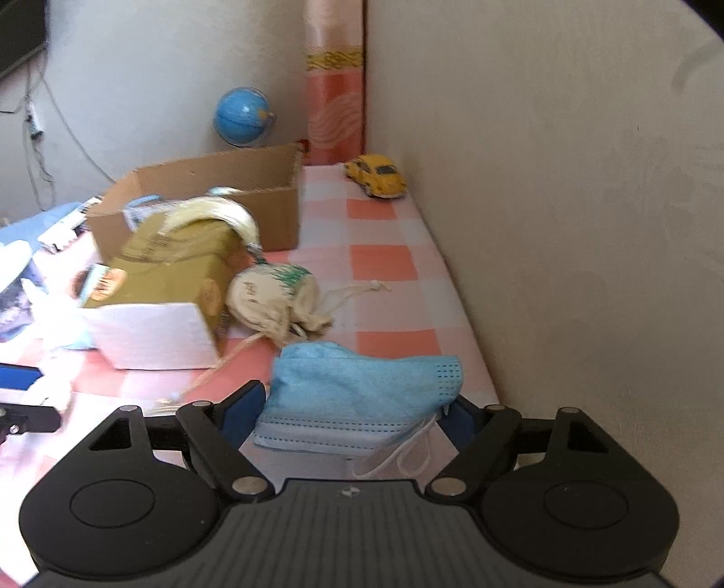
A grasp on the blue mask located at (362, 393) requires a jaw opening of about 38 mm.
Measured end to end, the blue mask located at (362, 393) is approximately 63 mm.
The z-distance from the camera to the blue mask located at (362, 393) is 115 mm.
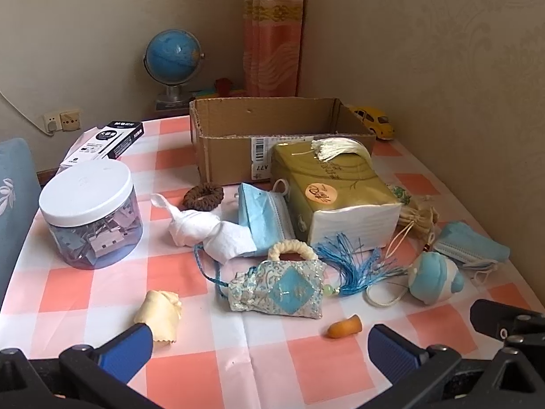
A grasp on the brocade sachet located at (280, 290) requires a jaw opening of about 43 mm.
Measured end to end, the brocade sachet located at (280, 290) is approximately 74 mm.
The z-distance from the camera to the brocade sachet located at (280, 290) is 257 mm.
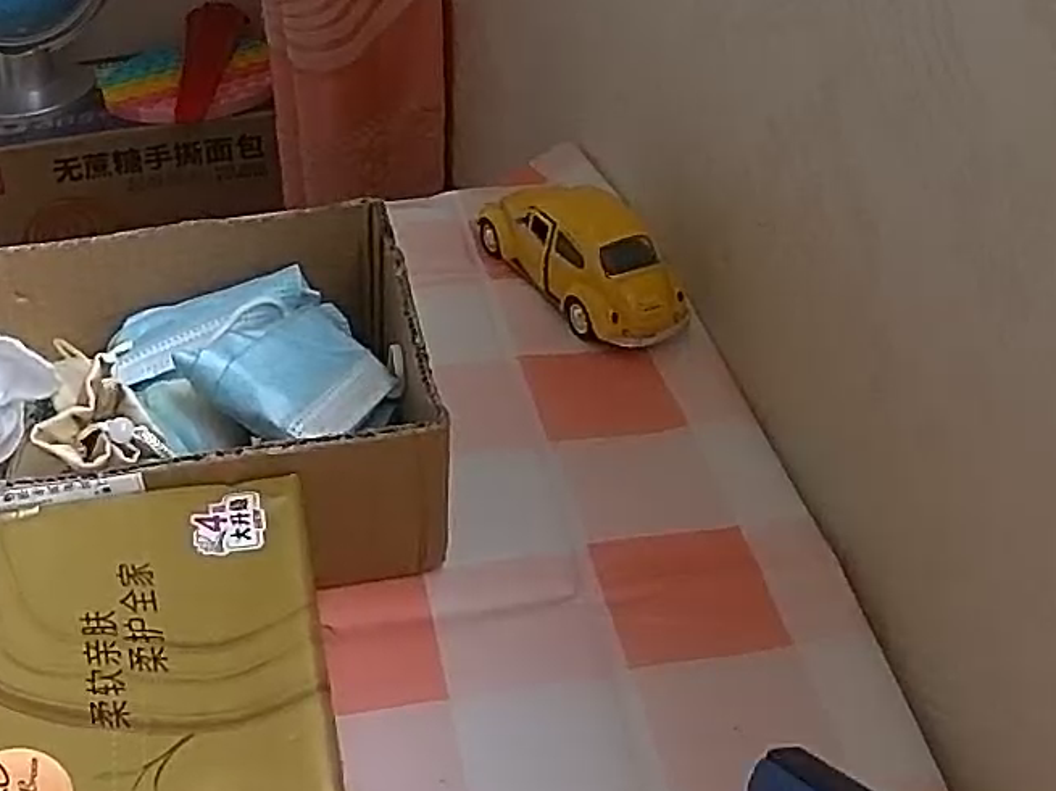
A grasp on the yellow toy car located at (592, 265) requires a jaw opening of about 53 mm.
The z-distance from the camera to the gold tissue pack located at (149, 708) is 283 mm.
